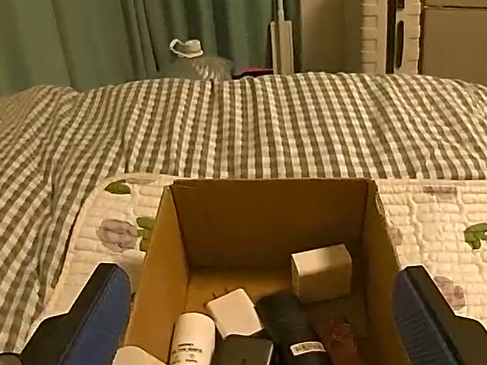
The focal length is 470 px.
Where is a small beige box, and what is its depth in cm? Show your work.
Position in the image: (321, 271)
Endpoints: (291, 279), (352, 269)
Size in the image = √((352 − 291)² + (279 − 269)²) = 62 px
True size ≈ 5.5 cm
Depth = focal length × true size ÷ size in the image = 470 × 5.5 ÷ 62 = 41.7 cm
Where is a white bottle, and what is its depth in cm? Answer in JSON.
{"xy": [193, 341], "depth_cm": 35.8}
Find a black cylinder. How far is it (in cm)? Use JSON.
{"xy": [302, 351], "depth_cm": 34.4}
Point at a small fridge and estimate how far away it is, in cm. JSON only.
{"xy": [462, 2], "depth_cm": 187.9}
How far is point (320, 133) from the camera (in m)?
0.621
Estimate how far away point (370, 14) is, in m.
1.890
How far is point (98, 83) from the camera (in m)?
2.003
